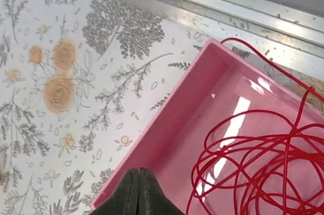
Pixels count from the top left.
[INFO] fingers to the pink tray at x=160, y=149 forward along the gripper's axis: 9.7 centimeters.
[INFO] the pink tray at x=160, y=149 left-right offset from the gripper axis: 1.6 centimeters to the right.
